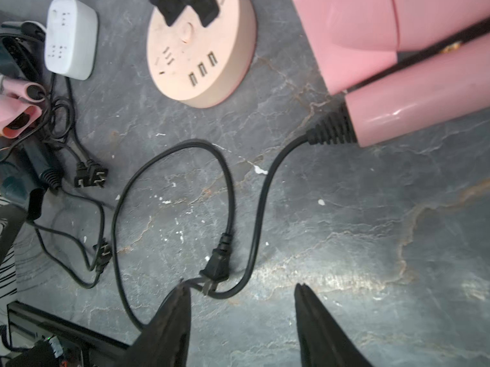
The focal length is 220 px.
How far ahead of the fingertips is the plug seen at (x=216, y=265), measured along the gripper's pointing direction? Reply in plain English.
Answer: Around 7.5 centimetres to go.
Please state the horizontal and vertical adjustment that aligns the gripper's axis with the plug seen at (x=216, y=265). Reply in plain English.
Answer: It's 2.5 centimetres left and 6.7 centimetres down.
